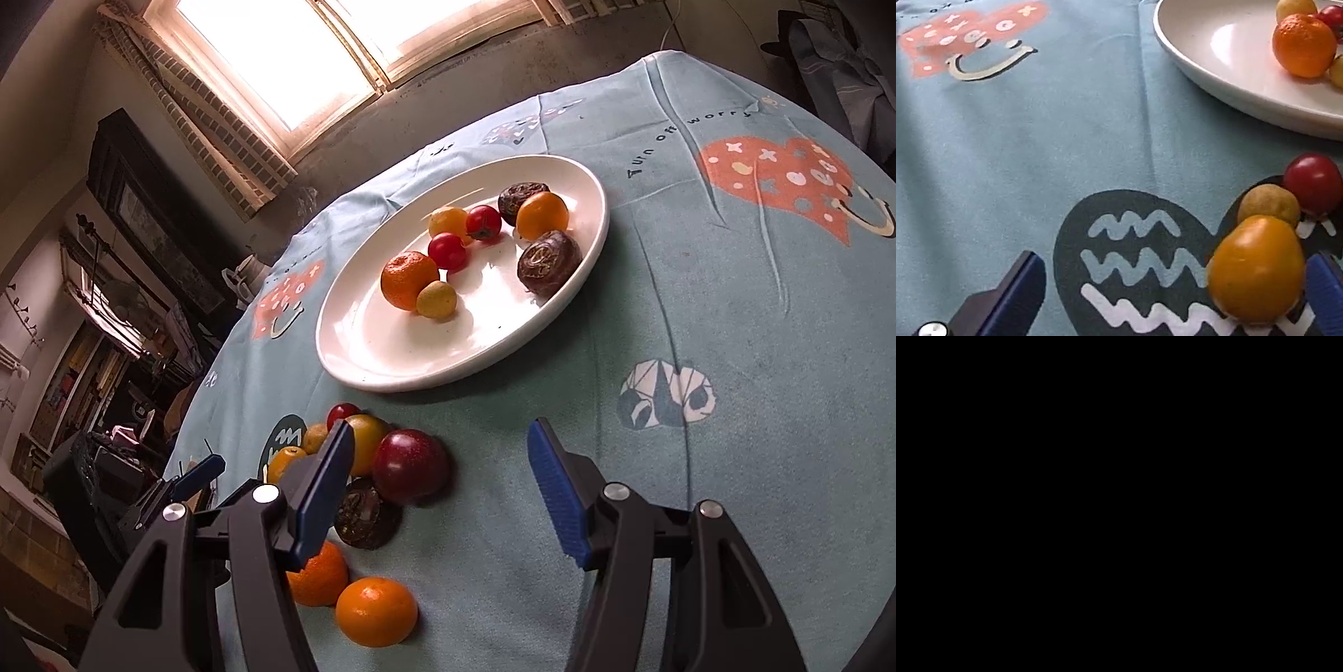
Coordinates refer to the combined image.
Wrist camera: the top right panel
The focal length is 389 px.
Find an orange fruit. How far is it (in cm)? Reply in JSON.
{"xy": [1258, 268], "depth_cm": 12.7}
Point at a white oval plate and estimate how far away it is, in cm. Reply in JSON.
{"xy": [1224, 47], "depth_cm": 29.1}
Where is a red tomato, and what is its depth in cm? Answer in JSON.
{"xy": [1314, 182], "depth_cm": 17.1}
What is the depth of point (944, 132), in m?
0.219
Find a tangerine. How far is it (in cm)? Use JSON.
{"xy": [1303, 46], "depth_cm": 23.9}
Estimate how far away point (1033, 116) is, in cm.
23.3
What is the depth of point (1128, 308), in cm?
14.6
